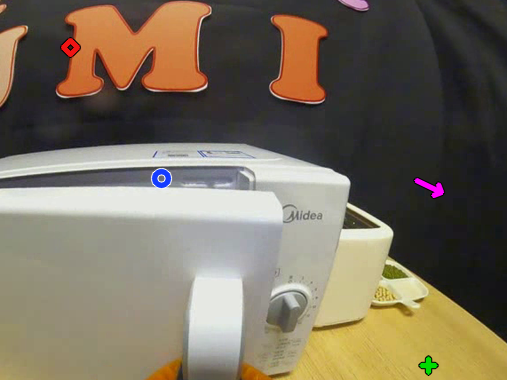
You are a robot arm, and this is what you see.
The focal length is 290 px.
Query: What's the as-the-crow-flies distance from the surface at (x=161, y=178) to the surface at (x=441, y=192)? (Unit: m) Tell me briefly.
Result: About 0.967 m, straight-line.
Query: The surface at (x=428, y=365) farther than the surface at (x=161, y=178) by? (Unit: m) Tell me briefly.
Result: Roughly 0.084 m farther from the camera.
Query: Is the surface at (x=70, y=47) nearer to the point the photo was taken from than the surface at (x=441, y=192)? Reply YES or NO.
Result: YES.
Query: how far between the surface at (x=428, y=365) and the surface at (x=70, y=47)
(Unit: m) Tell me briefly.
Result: Roughly 0.941 m.
